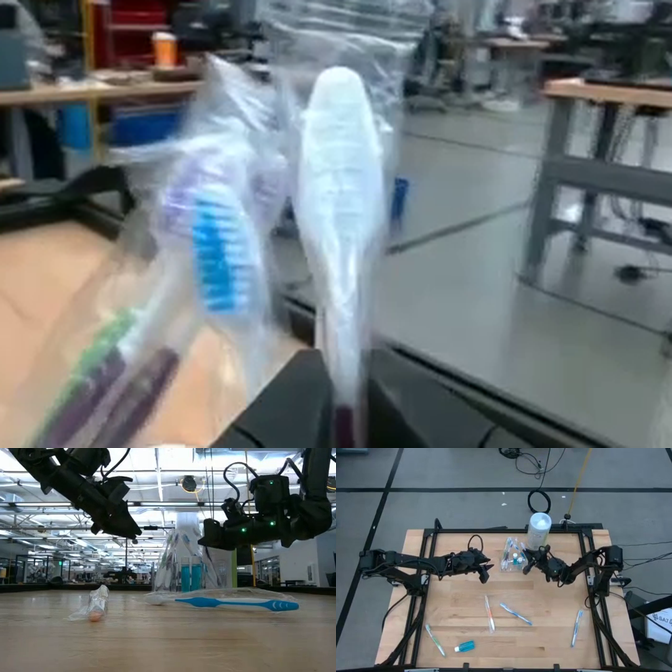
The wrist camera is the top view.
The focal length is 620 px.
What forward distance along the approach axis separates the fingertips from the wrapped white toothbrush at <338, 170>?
Roughly 1.8 centimeters.
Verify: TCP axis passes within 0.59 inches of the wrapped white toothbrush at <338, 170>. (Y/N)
N.
